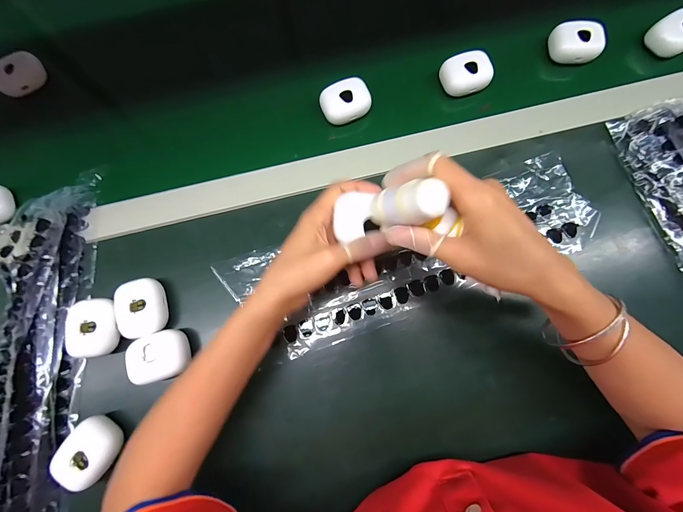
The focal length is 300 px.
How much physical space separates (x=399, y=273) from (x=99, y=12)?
2.635 feet

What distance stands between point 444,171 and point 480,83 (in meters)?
0.255

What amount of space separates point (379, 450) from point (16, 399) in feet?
1.184

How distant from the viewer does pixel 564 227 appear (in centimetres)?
33.4

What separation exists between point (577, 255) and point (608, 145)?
139 mm

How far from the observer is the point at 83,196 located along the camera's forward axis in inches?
14.15

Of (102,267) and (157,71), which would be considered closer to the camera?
(102,267)

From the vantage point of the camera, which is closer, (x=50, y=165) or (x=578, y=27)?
(x=578, y=27)

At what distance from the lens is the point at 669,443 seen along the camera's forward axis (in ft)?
0.700

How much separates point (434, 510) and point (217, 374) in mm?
186

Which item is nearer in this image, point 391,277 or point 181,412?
point 181,412

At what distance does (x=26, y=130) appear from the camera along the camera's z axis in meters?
0.564

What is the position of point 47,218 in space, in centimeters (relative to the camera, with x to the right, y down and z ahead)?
(-33.9, -4.3, 34.6)

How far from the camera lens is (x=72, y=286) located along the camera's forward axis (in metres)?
0.330

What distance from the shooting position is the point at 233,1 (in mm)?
751

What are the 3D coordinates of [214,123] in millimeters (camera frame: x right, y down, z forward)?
(-370, -386, 873)

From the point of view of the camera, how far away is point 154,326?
0.308 metres

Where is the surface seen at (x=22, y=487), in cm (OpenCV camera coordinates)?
(-30.3, 22.1, 28.5)

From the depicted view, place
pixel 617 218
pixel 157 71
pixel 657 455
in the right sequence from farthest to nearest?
pixel 157 71 → pixel 617 218 → pixel 657 455

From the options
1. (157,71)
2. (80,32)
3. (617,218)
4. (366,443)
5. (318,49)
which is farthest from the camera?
(318,49)

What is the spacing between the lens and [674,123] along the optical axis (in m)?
0.316

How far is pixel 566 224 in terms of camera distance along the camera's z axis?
0.334 metres

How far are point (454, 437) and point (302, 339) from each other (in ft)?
0.582
